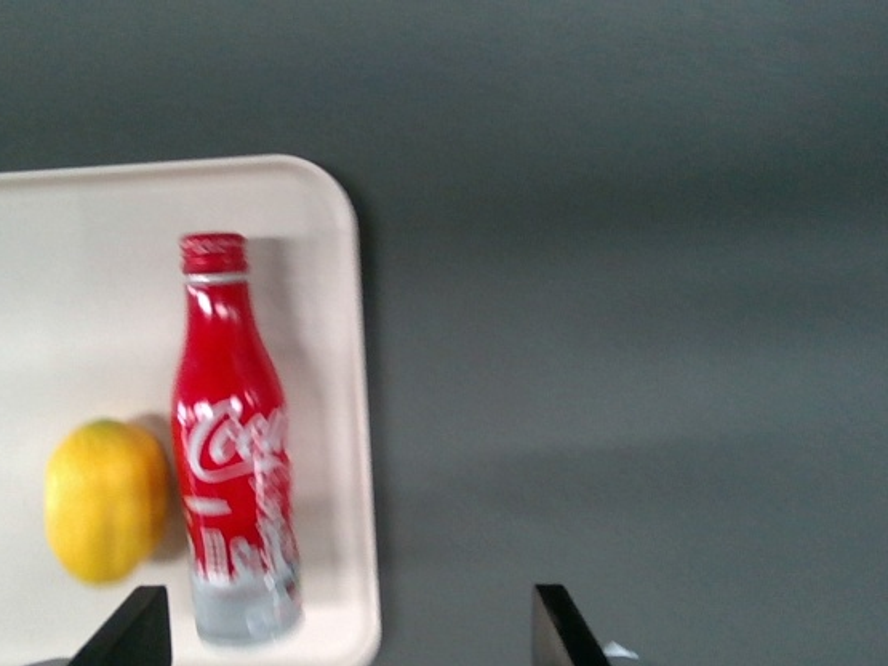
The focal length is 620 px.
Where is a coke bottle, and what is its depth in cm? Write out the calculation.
Pixel: (228, 417)
Opposite edges: (214, 234), (246, 643)
Apparent size = sqrt((246 - 214)**2 + (643 - 234)**2) = 410 px
True size ~ 18.4 cm
Distance from the camera = focal length * true size / apparent size = 620 * 18.4 / 410 = 27.8 cm
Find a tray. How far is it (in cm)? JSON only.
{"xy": [26, 300], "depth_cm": 30.6}
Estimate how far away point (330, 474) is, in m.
0.32
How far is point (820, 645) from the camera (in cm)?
32.4
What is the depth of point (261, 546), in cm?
27.5
